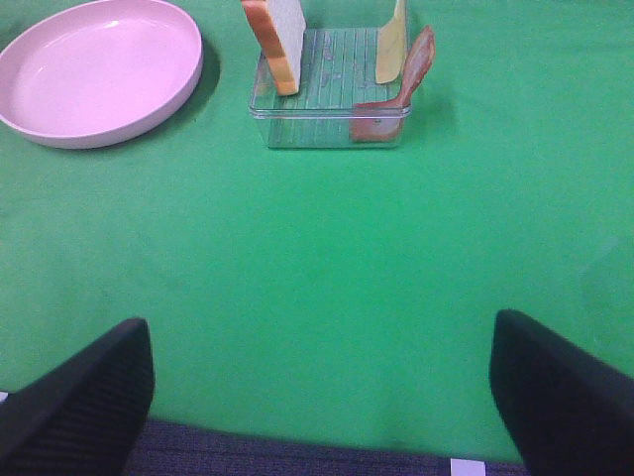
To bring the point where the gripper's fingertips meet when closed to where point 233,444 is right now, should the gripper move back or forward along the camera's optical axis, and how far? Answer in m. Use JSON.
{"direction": "forward", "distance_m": 0.181}

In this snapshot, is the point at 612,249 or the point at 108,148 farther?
the point at 108,148

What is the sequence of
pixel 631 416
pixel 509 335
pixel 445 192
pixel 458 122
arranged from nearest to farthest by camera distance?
pixel 631 416, pixel 509 335, pixel 445 192, pixel 458 122

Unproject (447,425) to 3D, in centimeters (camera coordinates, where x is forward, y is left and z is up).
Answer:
(30.1, -7.8, -12.4)

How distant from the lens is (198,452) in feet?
0.98

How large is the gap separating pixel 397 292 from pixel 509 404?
24.1 centimetres

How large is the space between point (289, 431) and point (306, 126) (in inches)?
9.15

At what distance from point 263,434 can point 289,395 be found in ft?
0.09

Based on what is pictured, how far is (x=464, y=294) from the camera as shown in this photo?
1.137ft

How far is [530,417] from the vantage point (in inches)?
4.07

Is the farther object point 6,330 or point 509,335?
point 6,330

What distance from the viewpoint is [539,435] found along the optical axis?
100 millimetres

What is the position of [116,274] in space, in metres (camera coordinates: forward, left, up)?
(0.381, 0.153, -0.041)

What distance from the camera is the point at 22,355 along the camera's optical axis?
350mm

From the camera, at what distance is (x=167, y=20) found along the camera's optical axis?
1.724 feet

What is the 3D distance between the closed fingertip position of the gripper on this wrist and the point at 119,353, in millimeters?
45

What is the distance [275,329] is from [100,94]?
30.7 centimetres

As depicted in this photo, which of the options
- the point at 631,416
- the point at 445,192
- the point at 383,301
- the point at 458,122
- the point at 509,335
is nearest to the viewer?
the point at 631,416

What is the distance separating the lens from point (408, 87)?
380 mm

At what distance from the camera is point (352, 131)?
1.346 feet

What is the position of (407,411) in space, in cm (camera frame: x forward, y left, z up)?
(30.8, -5.6, -11.7)

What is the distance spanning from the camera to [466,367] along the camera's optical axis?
0.32 meters

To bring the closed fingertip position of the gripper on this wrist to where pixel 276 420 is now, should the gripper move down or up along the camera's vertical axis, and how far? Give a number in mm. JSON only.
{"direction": "down", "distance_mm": 94}

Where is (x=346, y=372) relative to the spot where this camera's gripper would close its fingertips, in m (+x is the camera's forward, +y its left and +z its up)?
(0.204, -0.019, -0.068)

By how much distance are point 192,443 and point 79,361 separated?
9.39 inches

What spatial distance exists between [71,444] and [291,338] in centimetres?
26.1

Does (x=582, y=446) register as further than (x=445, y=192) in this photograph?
No
